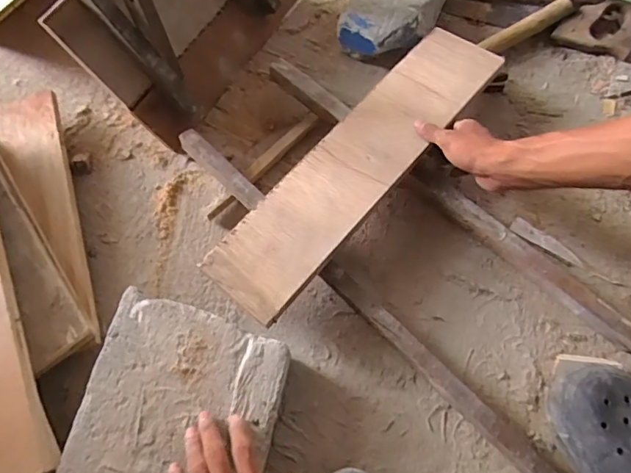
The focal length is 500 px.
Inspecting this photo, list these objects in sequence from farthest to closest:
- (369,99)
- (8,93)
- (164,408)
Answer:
(8,93), (369,99), (164,408)

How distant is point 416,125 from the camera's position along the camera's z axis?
0.630 metres

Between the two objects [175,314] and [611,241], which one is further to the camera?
[611,241]

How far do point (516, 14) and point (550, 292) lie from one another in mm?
470

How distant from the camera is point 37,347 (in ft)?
1.869

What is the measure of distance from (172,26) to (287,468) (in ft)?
1.925

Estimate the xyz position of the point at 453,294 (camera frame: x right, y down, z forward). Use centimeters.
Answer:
(17.4, 7.3, 63.5)

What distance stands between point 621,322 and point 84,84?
814mm

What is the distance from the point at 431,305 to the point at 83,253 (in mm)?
448

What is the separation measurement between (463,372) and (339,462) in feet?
0.589

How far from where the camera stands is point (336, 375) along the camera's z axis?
1.984ft

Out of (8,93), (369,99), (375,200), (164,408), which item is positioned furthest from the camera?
(8,93)

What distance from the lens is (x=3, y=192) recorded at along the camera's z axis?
2.074ft

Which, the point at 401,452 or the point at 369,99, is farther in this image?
the point at 369,99

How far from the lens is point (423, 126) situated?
623 mm

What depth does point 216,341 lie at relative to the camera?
1.814ft

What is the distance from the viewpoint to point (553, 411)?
55.3 centimetres

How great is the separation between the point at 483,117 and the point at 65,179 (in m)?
0.606

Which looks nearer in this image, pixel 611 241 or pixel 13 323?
pixel 13 323

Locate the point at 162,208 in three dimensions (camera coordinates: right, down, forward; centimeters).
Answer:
(-21.3, -4.0, 69.0)

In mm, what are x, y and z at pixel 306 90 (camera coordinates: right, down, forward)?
(-13, -207, 700)

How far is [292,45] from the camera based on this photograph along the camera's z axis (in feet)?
2.598

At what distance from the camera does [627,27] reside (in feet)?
2.509
